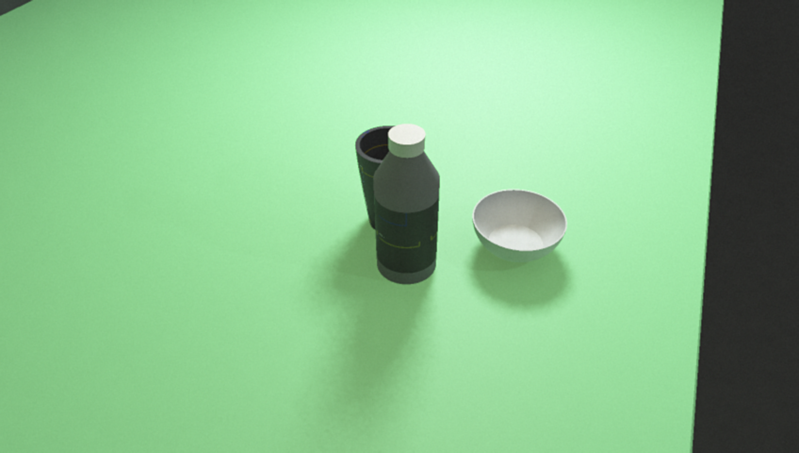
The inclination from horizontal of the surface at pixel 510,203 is 65°.
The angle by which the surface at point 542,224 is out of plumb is 39°.
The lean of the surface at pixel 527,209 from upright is 32°.
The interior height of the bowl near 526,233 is 1.2 inches.
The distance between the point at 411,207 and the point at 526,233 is 6.2 inches.
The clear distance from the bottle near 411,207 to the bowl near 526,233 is 1.4 inches.
